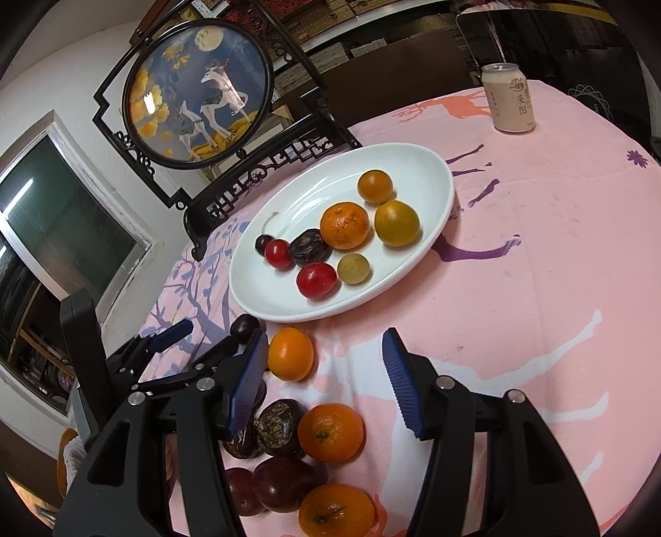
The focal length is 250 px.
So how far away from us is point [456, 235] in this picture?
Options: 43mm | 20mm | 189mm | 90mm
189mm
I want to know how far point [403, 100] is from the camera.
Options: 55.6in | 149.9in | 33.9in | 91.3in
33.9in
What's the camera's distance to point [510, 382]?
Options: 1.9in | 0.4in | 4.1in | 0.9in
4.1in
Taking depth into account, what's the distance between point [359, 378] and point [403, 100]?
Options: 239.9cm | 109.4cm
109.4cm
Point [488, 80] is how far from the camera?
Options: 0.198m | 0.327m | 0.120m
0.198m
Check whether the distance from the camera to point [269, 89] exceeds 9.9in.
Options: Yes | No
Yes
